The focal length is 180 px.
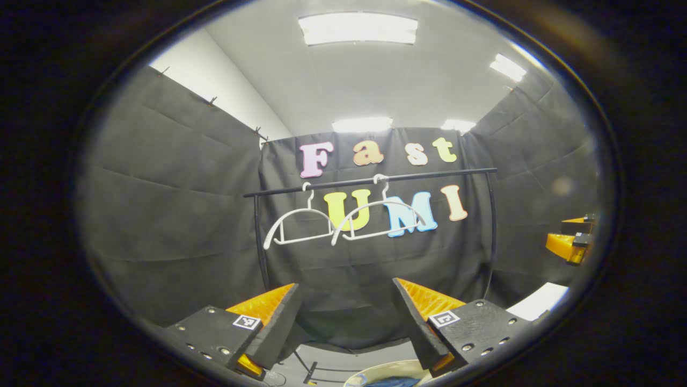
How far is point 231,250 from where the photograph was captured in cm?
83.9

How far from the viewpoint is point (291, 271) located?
1052 mm

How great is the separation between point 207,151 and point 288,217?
0.774 metres

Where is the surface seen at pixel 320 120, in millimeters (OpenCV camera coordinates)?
(-418, -1632, 2964)

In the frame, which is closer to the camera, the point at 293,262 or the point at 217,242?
the point at 217,242

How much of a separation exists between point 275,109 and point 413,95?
238.6cm

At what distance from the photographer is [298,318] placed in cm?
91.9

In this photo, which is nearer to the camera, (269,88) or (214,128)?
(214,128)

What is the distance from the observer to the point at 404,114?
2583mm

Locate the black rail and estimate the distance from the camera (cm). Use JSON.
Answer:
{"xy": [429, 175], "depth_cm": 55.2}

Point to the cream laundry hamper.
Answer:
(375, 368)

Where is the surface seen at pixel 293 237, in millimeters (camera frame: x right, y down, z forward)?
(-344, 329, 1132)

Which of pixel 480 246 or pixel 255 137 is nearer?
pixel 480 246

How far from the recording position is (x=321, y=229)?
3.734ft

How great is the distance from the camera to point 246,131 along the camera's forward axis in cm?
121.4

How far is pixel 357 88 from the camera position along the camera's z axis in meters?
2.134

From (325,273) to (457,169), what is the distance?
4.413 ft

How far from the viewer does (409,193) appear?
117.3cm

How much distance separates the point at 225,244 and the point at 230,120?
40.51 inches
